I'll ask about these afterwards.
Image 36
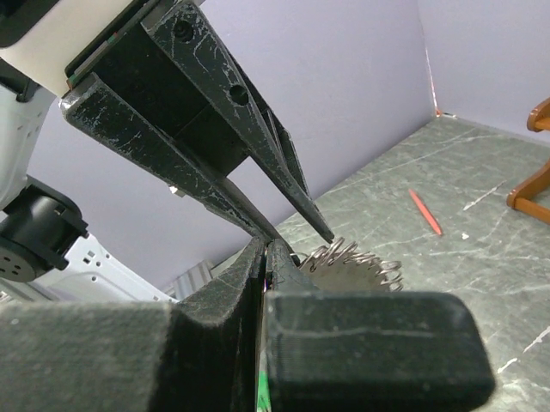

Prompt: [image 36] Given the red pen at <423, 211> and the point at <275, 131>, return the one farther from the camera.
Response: The more distant is the red pen at <423, 211>.

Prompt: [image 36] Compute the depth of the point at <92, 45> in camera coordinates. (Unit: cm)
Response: 13.8 cm from the camera.

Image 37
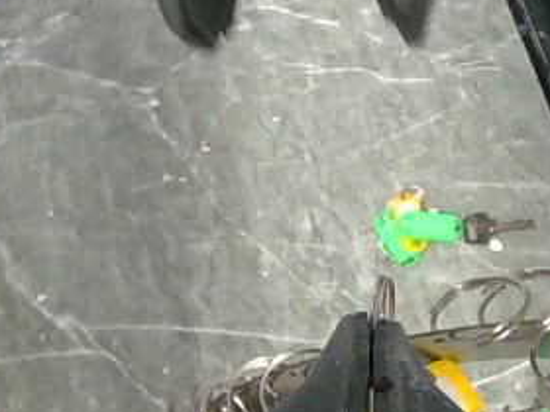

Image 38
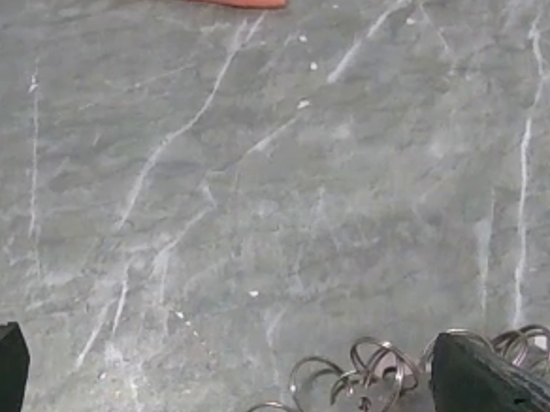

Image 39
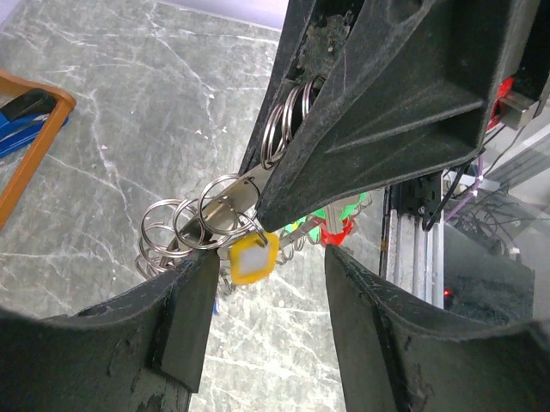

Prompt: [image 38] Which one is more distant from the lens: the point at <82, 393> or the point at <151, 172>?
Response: The more distant is the point at <151, 172>.

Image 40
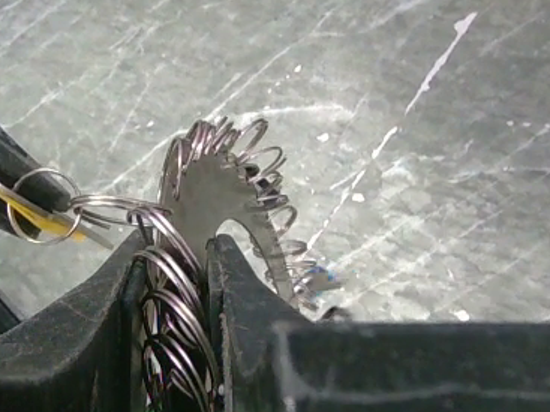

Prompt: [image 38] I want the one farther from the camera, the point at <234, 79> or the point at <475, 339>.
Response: The point at <234, 79> is the more distant one.

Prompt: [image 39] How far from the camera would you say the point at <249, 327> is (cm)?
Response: Maybe 44.5 cm.

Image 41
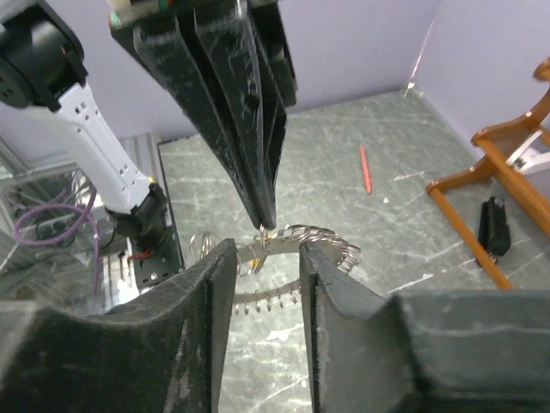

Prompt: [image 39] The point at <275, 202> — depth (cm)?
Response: That's 11.1 cm.

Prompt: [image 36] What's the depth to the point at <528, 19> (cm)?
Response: 57.4 cm or so.

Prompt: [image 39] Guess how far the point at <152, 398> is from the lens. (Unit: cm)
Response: Its depth is about 7.8 cm.

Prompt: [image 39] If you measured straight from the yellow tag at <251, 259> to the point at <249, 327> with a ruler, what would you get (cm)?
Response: approx 33.9 cm

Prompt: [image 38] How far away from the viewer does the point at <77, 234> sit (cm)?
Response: Estimated at 27.4 cm.

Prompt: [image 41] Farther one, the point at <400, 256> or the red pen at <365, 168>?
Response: The red pen at <365, 168> lies farther out.

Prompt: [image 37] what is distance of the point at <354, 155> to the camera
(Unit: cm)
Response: 61.9 cm or so.

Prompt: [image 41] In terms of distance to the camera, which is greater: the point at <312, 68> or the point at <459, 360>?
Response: I think the point at <312, 68>.

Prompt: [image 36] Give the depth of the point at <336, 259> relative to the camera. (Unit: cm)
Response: It's about 16.8 cm away.

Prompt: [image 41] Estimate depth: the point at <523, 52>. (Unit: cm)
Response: Its depth is about 65.1 cm.

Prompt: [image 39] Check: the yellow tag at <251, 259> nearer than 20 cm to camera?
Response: Yep

